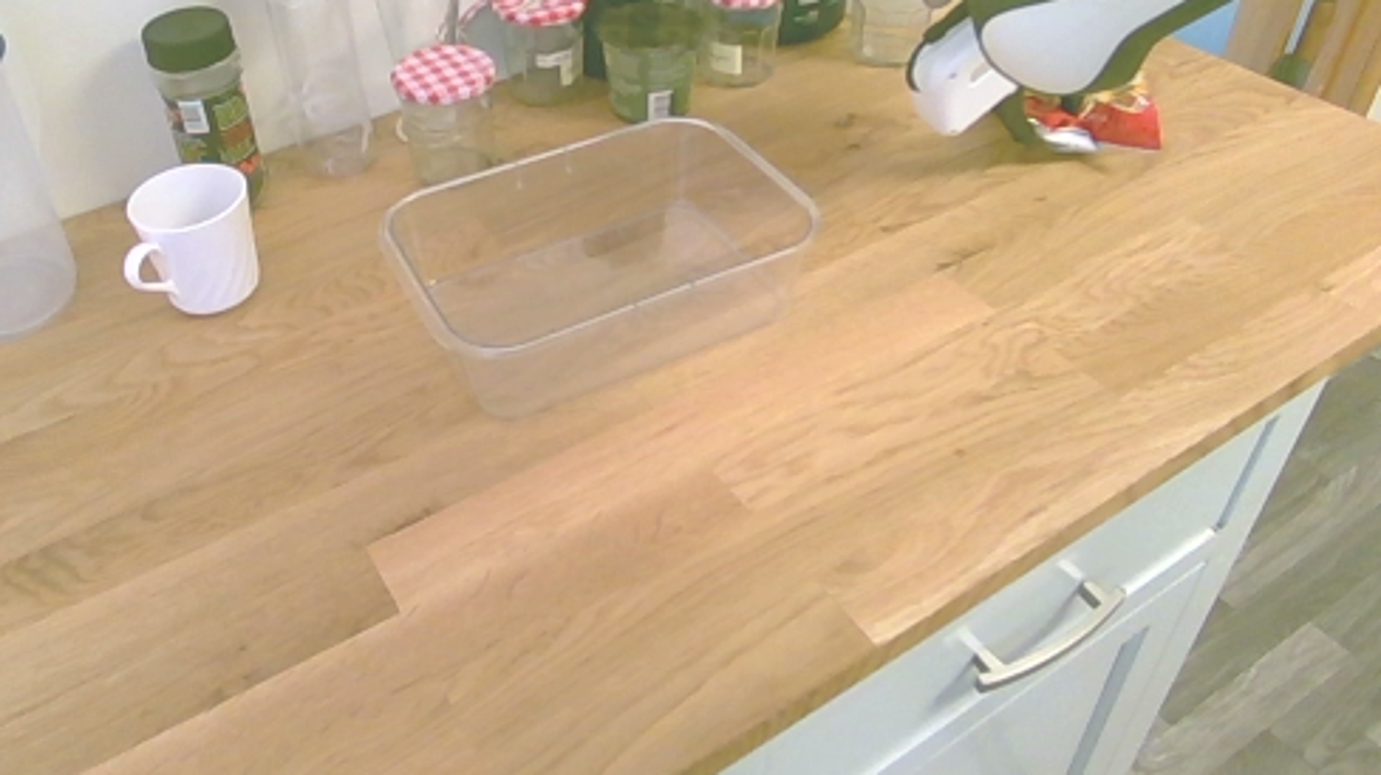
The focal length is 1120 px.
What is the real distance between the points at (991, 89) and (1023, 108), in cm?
6.2
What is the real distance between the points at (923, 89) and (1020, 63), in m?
0.17
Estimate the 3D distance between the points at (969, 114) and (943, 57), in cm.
5.9
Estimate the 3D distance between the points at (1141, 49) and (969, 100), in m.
0.22
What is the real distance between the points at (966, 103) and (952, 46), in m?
0.05
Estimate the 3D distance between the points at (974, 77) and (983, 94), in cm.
1.9
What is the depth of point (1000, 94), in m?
0.78
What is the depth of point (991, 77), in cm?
76.8
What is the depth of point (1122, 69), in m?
0.57
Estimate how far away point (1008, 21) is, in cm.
58.5
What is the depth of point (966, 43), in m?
0.74
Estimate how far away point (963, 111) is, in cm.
77.7
